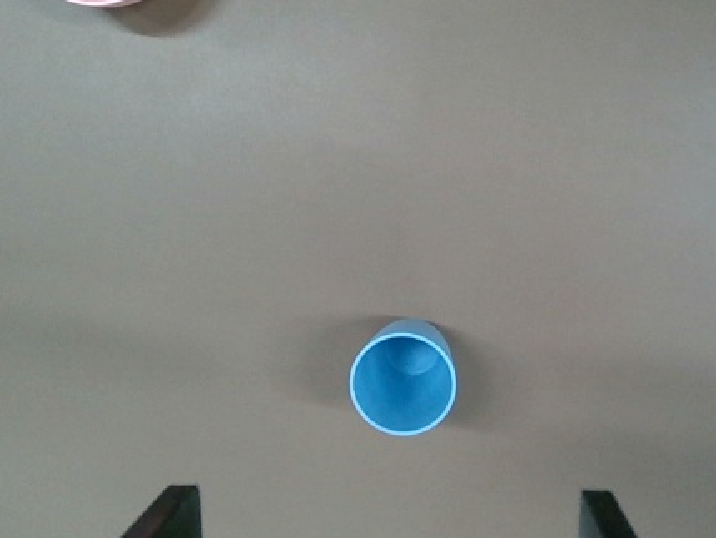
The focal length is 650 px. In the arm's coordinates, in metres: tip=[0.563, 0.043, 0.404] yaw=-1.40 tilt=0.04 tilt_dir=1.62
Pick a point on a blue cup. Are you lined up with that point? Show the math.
Blue cup: pixel (403, 377)
Going straight down, the gripper lands at: (440, 287)
Error right in the image ≈ -0.034 m
Error up in the image ≈ -0.079 m
Image right, in the arm's axes = (cos(yaw), sin(yaw)) = (cos(-1.40), sin(-1.40)) = (0.170, -0.985)
Image up, in the arm's axes = (-sin(yaw), cos(yaw)) = (0.985, 0.170)
Move = error right * image right + error up * image up = -0.034 * (0.170, -0.985) + (-0.079) * (0.985, 0.170) = (-0.084, 0.020) m
New position = tip + move = (0.563, 0.043) + (-0.084, 0.020) = (0.479, 0.063) m
Distance to move = sqrt((-0.084)^2 + 0.020^2) = 0.086 m
Lined up (within 0.02 m)? 0.086 >= 0.02, so no
